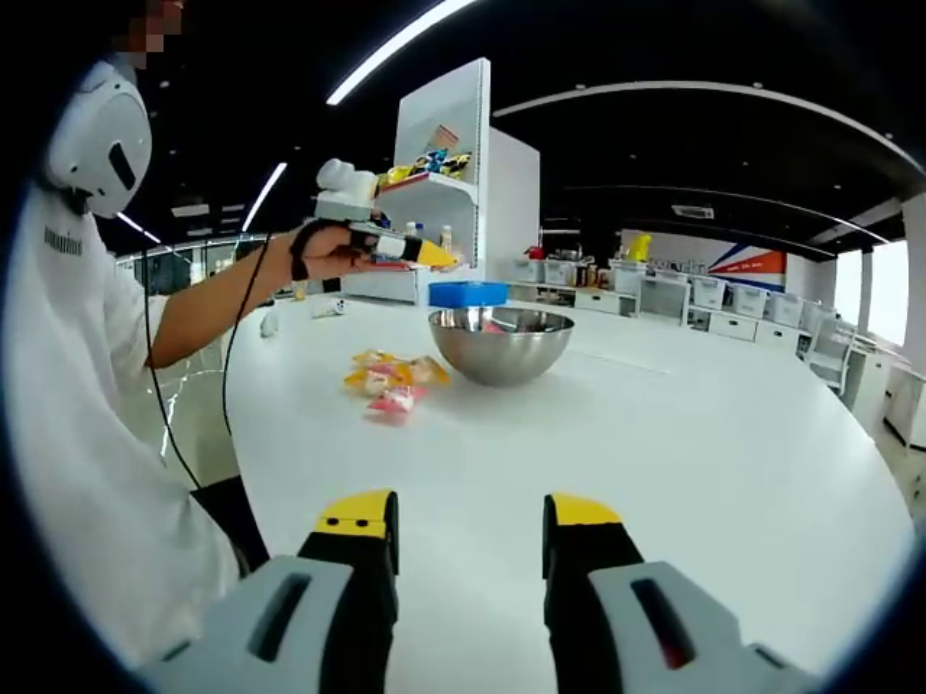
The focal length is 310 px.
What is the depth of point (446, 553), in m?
0.155
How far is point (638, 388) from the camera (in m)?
0.410
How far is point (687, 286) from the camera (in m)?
1.817
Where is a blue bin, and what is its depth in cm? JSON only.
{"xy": [449, 295], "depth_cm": 110.6}
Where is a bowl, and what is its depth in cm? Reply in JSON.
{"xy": [497, 346], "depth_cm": 33.4}
